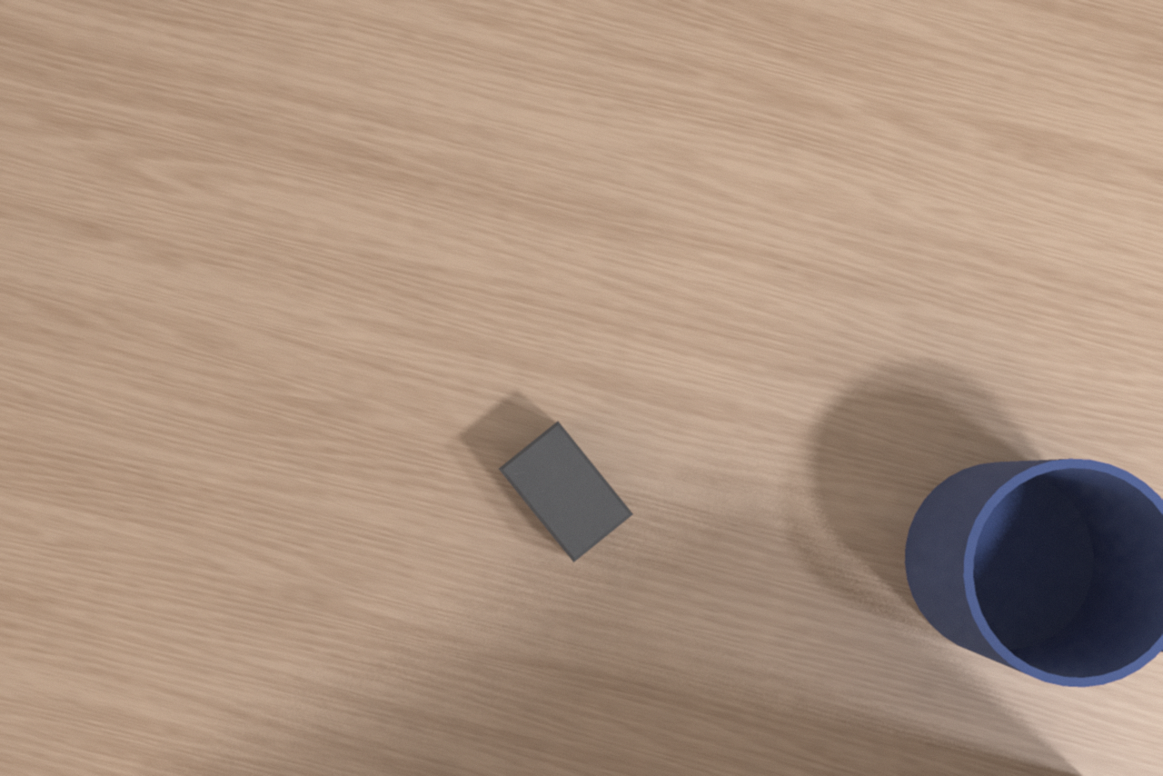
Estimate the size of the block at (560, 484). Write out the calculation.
Real span ~ 4.2 cm
Endpoints: (528, 444), (602, 537)
Span in pixels = sqrt((602 - 528)**2 + (537 - 444)**2) = 119 px
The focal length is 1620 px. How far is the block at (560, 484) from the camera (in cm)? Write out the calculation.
Distance from the camera = focal length * real span / span in pixels = 1620 * 4.2 / 119 = 57.2 cm
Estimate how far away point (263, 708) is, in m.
0.597
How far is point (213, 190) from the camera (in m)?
0.608
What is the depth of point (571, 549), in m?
0.569
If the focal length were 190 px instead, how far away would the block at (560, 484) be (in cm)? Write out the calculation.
Distance from the camera = focal length * real span / span in pixels = 190 * 4.2 / 119 = 6.7 cm
